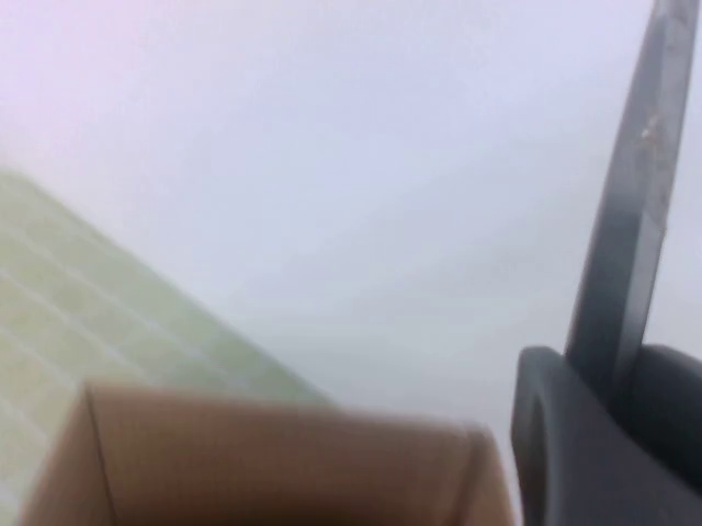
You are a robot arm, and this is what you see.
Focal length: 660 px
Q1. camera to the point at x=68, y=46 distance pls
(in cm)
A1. Depth: 52.8 cm.

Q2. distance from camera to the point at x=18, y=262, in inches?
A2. I'd estimate 22.8 in.

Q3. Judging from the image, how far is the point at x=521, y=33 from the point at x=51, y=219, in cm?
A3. Best guess: 50.2 cm.

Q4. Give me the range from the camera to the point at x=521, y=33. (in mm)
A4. The depth is 283 mm.

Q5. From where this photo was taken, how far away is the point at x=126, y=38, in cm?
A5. About 48.0 cm.

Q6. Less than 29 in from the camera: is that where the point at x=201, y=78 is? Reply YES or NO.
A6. YES.

